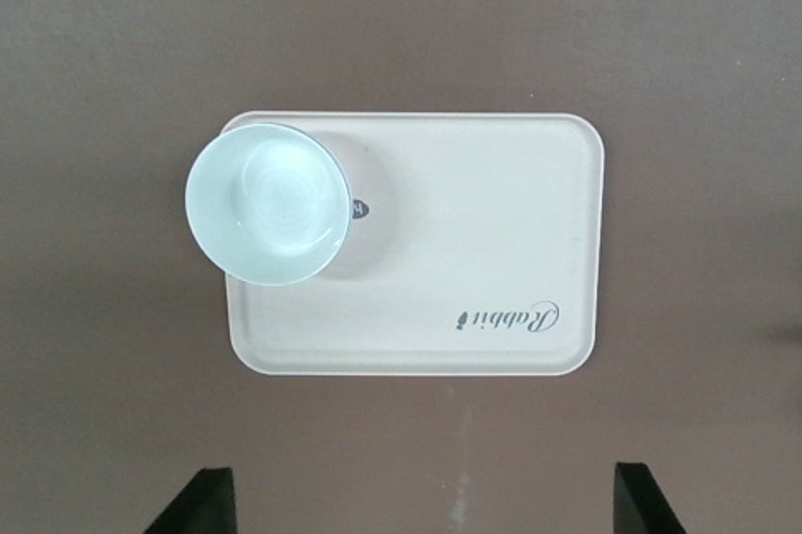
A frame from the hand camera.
From the end effector fingertips to the light blue cup at column 267, row 199 it is 39 centimeters.
